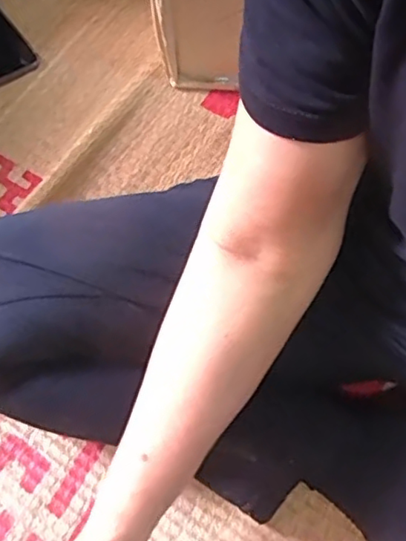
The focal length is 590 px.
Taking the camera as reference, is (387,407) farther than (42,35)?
No

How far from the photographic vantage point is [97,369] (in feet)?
1.375

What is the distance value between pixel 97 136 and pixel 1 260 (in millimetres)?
238

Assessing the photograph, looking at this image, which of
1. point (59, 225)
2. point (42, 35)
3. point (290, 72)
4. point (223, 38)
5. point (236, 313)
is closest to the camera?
point (290, 72)

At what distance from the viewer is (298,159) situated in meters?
0.274

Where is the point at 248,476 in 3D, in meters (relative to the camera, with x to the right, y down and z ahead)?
(0.033, 0.149, 0.464)

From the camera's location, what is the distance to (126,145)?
617mm

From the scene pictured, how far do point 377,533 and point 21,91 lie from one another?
0.536 meters

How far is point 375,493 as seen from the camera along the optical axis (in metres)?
0.444

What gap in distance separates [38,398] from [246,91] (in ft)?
0.859

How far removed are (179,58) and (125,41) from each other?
0.335 ft

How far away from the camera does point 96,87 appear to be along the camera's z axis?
64.9cm

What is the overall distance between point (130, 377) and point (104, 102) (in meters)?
0.345

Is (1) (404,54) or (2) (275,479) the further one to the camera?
(2) (275,479)

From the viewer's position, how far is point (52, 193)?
0.572 m

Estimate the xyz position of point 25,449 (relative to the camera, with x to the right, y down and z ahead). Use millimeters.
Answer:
(-143, 141, 497)

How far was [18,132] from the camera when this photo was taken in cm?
61.5

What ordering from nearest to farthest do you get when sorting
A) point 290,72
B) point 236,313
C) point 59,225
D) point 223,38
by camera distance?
point 290,72 → point 236,313 → point 59,225 → point 223,38

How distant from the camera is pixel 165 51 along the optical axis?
61.1 cm

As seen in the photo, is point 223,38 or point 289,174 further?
point 223,38

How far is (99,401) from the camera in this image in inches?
16.70

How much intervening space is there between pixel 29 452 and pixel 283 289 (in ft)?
0.877

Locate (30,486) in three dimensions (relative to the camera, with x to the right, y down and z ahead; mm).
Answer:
(-135, 166, 487)
